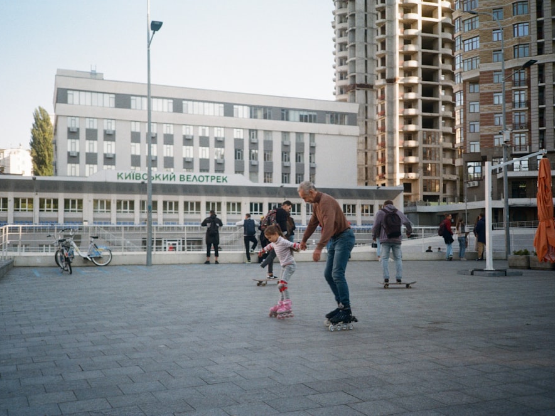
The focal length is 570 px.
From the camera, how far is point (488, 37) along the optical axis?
7057 cm

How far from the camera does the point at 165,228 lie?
2366 centimetres

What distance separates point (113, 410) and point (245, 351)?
2.07m

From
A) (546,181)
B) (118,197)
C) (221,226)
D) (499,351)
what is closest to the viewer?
(499,351)

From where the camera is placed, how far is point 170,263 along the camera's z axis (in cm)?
2232

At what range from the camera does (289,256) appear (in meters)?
8.30

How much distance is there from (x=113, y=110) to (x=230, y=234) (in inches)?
2011

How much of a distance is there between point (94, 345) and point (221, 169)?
71204mm

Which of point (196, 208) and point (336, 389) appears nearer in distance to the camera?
point (336, 389)

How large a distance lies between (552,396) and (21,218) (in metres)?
64.5

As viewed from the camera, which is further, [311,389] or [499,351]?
[499,351]

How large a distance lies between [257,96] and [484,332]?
73599 millimetres

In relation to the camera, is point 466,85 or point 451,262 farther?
point 466,85

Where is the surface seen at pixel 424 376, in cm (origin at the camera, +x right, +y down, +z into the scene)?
(119, 136, 462)

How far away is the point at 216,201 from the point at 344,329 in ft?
202

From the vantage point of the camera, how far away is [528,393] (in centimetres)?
410

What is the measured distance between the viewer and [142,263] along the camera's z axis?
2180cm

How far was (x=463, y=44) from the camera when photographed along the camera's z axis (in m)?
75.2

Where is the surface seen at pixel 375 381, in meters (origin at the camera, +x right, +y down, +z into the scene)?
(0.77, 1.36, 4.46)

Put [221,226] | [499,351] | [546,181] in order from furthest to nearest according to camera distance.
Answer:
[221,226], [546,181], [499,351]

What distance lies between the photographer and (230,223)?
67.0 m

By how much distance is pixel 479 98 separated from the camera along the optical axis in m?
72.8

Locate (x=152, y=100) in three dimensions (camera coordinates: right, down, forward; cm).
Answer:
(-1588, -1375, 7276)
